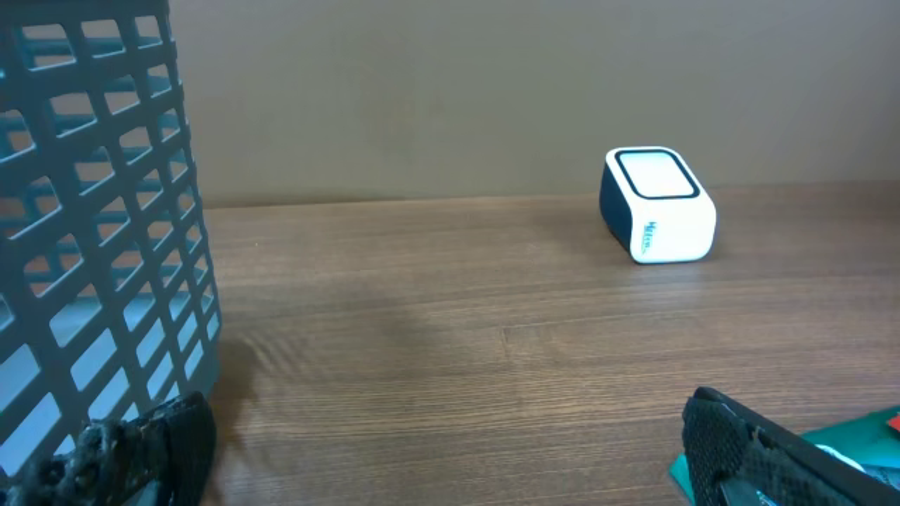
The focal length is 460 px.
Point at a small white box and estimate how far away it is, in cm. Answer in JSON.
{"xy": [657, 210], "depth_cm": 45.0}
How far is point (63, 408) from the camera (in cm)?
16.6
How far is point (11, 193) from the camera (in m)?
0.147
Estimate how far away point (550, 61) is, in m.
0.556
